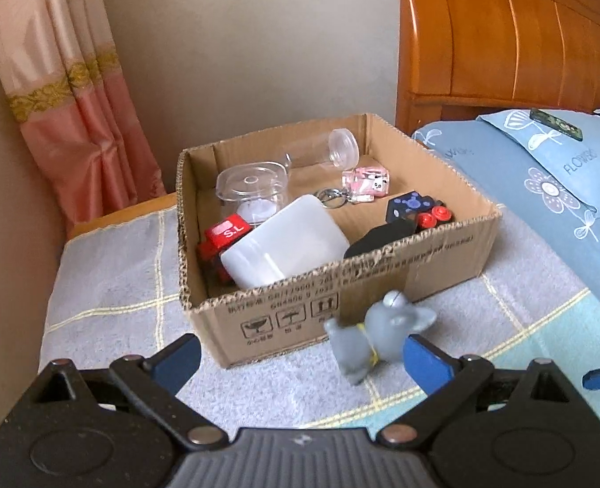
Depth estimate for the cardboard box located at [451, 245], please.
~23.2 cm
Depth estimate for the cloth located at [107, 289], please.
~30.0 cm
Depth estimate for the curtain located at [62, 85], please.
~41.2 cm
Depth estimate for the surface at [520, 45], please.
~68.4 cm
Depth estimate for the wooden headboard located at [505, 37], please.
~67.1 cm
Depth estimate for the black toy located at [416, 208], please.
~29.4 cm
